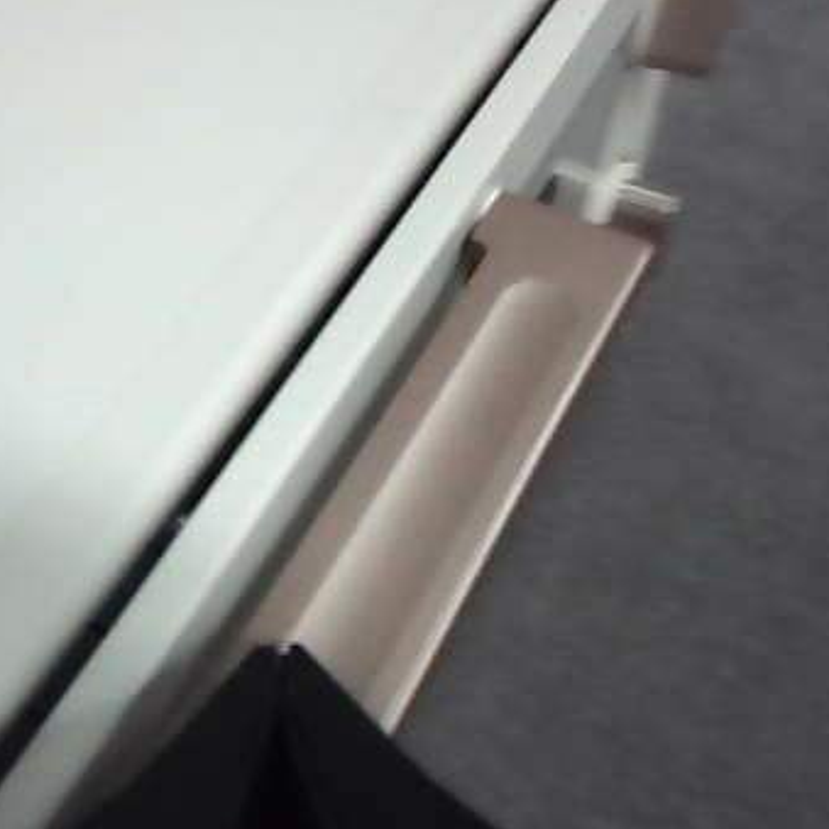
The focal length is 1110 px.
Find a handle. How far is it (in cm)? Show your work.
Location: (456, 487)
Edge pixels: (388, 410), (523, 488)
Size in pixels = √((523 − 388)² + (488 − 410)²) = 156 px
Physical size ≈ 2.1 cm
Distance = focal length × physical size / size in pixels = 1110 × 2.1 / 156 = 14.9 cm
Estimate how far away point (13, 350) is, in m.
0.153
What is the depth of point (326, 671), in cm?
13.3
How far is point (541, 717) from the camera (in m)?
0.322
